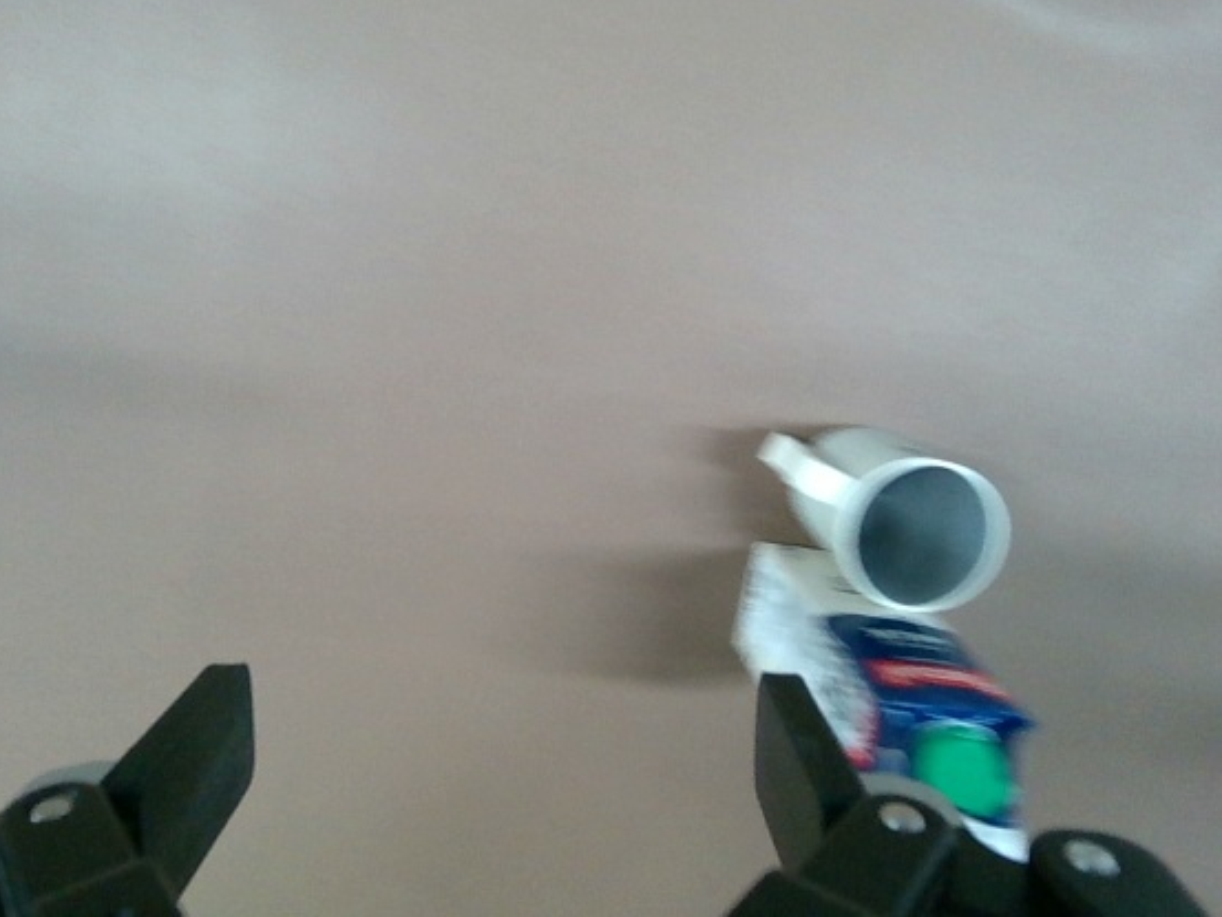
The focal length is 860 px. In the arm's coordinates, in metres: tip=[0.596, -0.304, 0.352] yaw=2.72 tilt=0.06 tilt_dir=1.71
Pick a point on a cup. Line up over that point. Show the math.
Cup: at (909, 562)
Going straight down, the gripper lands at: (524, 420)
Error right in the picture ≈ 0.215 m
Error up in the picture ≈ -0.079 m
Picture right, in the arm's axes = (cos(yaw), sin(yaw)) = (cos(2.72), sin(2.72)) = (-0.912, 0.409)
Picture up, in the arm's axes = (-sin(yaw), cos(yaw)) = (-0.409, -0.912)
Move = error right · picture right + error up · picture up = 0.215 · (-0.912, 0.409) + (-0.079) · (-0.409, -0.912) = (-0.164, 0.160) m
New position = tip + move = (0.596, -0.304) + (-0.164, 0.160) = (0.432, -0.144) m
Length of the move = √((-0.164)² + 0.160²) = 0.229 m
Lined up before moving (within 0.02 m)? 0.229 ≥ 0.02, so no
